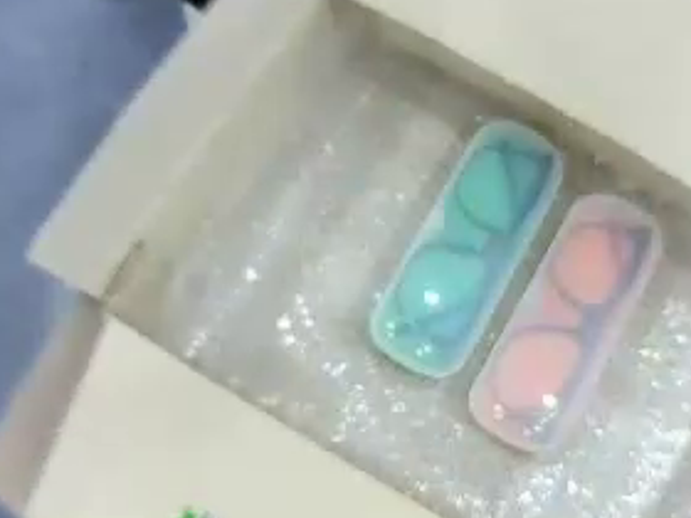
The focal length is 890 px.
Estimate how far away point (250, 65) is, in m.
0.472
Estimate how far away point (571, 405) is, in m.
0.527
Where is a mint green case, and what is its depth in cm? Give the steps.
Position in the image: (467, 245)
Opposite edges: (424, 225), (515, 274)
Apparent size = √((515 - 424)² + (274 - 225)²) = 103 px
Actual size ≈ 6.2 cm
Distance from the camera = focal length · actual size / apparent size = 890 · 6.2 / 103 = 53.6 cm
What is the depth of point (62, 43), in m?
1.535
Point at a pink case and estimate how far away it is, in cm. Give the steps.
Position in the image: (566, 319)
Opposite edges: (502, 443), (633, 205)
Apparent size = √((633 - 502)² + (443 - 205)²) = 272 px
Actual size ≈ 17.3 cm
Distance from the camera = focal length · actual size / apparent size = 890 · 17.3 / 272 = 56.6 cm
